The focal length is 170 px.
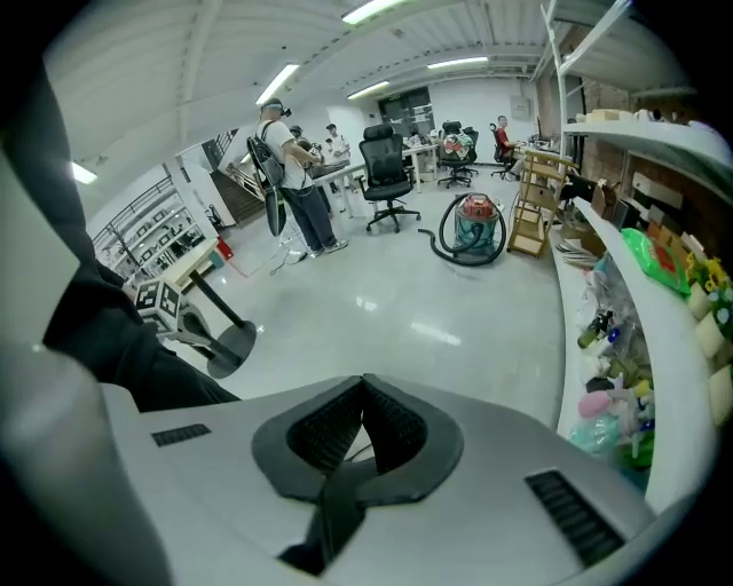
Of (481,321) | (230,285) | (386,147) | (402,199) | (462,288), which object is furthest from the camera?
(402,199)

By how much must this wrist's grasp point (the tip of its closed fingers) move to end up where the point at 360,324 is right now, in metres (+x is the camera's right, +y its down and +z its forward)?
(-0.005, 0.166, 1.031)

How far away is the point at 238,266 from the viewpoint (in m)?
2.698

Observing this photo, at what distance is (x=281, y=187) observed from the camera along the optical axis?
4.709 feet

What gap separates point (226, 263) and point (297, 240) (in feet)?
6.222

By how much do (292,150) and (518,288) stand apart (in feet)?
6.792

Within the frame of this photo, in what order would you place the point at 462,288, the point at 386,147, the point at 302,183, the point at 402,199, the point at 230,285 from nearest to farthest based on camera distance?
the point at 462,288, the point at 302,183, the point at 386,147, the point at 230,285, the point at 402,199

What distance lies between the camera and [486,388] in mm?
648

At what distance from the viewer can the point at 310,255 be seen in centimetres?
208.2

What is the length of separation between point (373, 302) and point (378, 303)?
0.036 m

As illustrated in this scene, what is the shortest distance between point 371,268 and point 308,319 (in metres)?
0.703

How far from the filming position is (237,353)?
1212mm

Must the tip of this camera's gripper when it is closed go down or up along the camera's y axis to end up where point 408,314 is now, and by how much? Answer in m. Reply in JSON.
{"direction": "down", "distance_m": 0.093}

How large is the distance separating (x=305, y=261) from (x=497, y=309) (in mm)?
1933

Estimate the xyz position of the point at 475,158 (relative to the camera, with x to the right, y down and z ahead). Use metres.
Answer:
(2.629, -3.076, 3.006)

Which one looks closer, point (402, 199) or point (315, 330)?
point (315, 330)

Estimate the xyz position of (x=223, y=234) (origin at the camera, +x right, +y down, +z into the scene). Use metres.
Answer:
(-5.006, -2.088, 5.175)

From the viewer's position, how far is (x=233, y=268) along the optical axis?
273.0 centimetres

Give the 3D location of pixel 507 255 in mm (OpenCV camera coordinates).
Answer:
(1229, -301, 1200)

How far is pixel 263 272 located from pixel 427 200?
268.4 cm

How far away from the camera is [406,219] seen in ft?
7.061

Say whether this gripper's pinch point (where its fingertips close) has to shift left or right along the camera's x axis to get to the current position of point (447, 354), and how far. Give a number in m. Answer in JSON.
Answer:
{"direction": "right", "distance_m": 0.455}

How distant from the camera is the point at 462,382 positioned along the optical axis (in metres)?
0.709

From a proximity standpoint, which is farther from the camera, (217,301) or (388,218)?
(388,218)

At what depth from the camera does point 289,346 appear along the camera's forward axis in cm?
115.8

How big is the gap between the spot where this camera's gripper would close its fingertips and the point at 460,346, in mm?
942
